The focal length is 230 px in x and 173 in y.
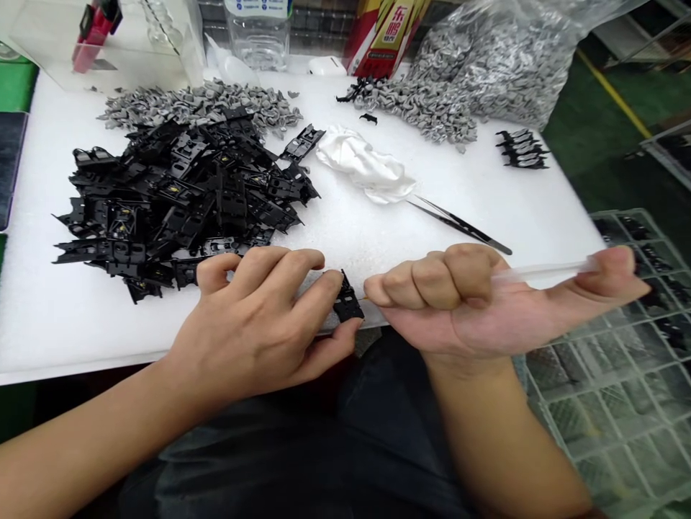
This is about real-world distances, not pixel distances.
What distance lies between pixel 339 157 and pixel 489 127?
0.761 ft

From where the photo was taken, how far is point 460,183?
0.287 m

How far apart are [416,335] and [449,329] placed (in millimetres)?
26

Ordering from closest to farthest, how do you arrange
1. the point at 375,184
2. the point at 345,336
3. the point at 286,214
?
1. the point at 345,336
2. the point at 286,214
3. the point at 375,184

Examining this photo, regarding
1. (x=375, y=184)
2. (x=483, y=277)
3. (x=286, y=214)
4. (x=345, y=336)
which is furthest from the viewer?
(x=375, y=184)

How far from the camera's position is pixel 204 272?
0.434ft

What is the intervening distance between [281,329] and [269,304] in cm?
2.0

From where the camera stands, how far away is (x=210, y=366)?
4.97 inches

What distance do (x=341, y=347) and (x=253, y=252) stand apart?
0.110 meters

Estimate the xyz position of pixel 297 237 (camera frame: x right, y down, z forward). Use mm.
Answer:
(-45, -27, 209)

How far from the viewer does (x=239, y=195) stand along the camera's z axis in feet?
0.534

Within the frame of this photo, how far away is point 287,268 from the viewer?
0.137 meters

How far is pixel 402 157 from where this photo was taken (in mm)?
276

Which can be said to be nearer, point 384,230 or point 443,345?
point 443,345

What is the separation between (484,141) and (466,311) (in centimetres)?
29.6

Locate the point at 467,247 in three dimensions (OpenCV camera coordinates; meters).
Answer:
(0.067, -0.009, 0.143)

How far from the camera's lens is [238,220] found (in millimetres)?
160

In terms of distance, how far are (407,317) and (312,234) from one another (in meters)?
0.122

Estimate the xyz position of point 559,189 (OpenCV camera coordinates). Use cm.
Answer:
(25.4, -11.3, 32.6)

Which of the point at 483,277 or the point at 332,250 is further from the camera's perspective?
the point at 332,250

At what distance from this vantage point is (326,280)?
157 mm

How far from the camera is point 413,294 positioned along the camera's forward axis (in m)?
0.157

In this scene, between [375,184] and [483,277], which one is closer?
[483,277]
